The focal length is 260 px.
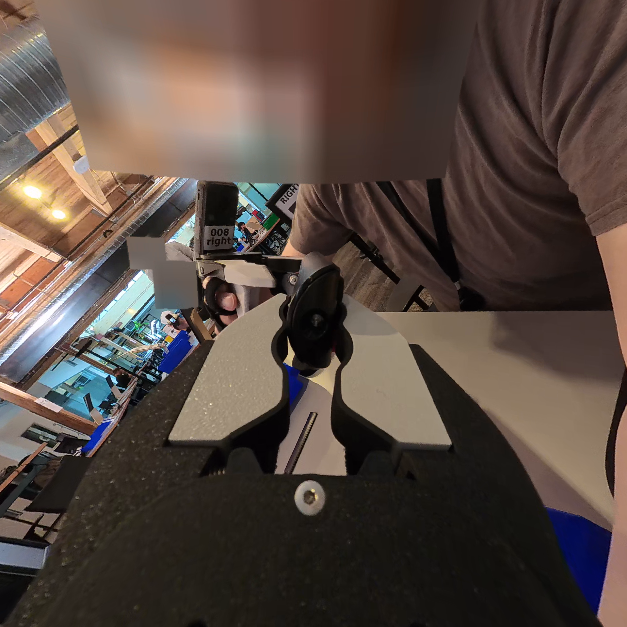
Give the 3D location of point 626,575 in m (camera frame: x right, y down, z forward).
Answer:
(0.150, 0.126, 0.126)

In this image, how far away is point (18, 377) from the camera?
4896 mm

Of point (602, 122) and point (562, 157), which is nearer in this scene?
point (602, 122)

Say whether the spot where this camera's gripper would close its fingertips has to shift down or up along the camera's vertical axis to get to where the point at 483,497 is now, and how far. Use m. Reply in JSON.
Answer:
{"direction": "down", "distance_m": 0.045}

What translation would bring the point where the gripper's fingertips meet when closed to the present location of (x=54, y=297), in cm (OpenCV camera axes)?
(-464.6, -27.6, 456.8)

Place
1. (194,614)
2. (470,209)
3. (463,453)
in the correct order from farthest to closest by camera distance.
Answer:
1. (470,209)
2. (463,453)
3. (194,614)

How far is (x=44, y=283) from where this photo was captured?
479.1 cm

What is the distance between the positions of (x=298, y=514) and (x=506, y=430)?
305mm

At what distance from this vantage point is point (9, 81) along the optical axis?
5.468ft

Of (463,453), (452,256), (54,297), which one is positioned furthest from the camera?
(54,297)

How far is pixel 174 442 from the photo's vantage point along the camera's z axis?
0.203 feet

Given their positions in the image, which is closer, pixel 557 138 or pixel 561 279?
pixel 557 138

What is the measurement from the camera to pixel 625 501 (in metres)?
0.130

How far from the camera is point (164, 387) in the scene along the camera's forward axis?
75 mm

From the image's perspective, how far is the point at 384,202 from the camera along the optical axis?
37.8 centimetres

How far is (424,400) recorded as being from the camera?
0.074 meters

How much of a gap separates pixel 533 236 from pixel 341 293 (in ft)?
0.926

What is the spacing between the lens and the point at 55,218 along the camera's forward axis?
4.388 meters

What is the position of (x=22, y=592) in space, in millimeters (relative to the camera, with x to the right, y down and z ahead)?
(-1163, 1112, 1050)

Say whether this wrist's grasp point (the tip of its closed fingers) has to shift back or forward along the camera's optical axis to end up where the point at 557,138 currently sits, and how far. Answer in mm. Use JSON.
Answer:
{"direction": "forward", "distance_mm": 52}

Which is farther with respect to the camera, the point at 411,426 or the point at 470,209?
the point at 470,209

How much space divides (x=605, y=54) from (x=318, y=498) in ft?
0.869

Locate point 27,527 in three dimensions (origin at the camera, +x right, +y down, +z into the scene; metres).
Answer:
(-3.544, 2.660, 3.264)

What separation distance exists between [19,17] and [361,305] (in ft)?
13.256

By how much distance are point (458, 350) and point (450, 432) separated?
1.121ft

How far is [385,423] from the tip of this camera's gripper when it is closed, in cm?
8.7

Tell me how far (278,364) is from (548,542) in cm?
7.0
